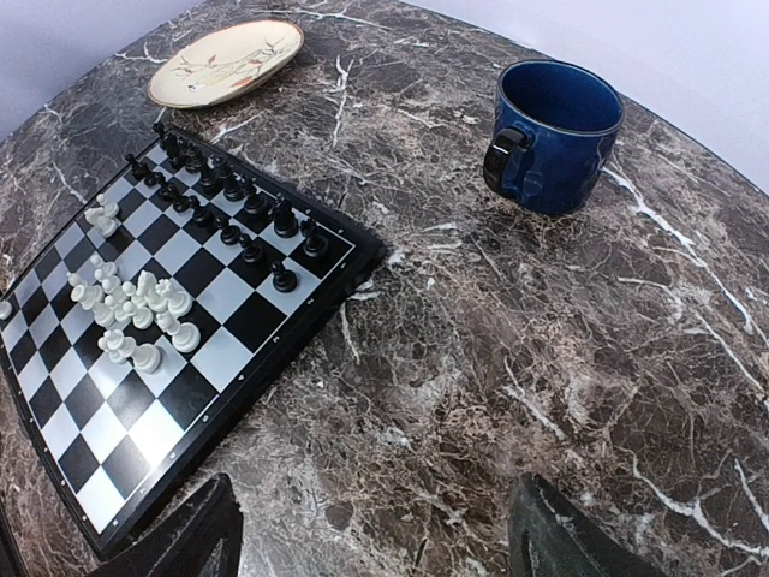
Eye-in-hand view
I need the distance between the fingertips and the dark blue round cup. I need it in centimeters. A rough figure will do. 30
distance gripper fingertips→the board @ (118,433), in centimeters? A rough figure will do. 21
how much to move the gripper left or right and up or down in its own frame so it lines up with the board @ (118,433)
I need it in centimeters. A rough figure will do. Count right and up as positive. (-17, -9)
